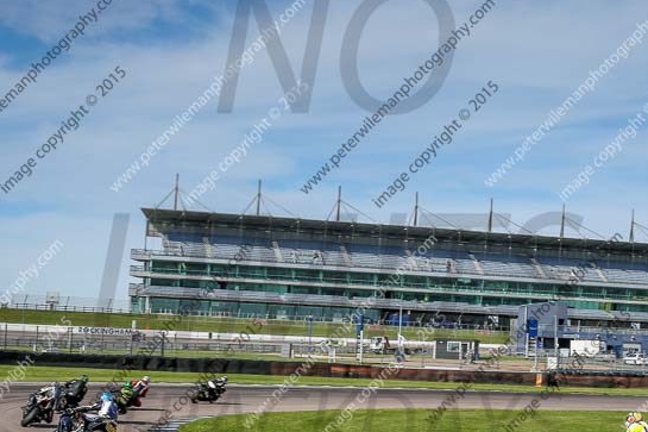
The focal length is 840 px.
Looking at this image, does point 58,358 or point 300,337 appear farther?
point 300,337

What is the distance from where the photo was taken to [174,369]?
44657mm

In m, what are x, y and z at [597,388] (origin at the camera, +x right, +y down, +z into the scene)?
(15.18, 9.58, 46.07)

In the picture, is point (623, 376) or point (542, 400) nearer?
point (542, 400)

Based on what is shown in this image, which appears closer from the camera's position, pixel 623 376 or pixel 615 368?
pixel 623 376

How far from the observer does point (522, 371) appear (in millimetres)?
50767

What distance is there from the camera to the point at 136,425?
75.3ft

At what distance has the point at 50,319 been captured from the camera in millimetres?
69117

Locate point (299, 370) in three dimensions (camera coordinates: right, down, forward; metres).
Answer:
(-1.37, 8.52, 46.04)

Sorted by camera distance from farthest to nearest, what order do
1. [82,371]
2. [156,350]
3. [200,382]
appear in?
[156,350] > [82,371] > [200,382]

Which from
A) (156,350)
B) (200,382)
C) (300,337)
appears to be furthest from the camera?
(300,337)

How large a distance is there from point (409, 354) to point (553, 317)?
41.1 ft

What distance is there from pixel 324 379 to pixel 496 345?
3556 cm

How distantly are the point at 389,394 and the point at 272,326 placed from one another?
118ft

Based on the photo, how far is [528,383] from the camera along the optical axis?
153ft

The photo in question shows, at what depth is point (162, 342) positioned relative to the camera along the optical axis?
166ft

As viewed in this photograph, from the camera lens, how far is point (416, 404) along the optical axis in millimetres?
31755

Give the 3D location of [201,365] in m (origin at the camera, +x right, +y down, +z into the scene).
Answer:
(-6.65, 8.15, 45.54)

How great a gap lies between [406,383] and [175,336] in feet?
82.8

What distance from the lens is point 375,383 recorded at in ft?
139

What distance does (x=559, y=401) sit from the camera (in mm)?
35628

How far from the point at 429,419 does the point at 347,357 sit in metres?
36.3

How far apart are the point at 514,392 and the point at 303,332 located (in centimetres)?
3238
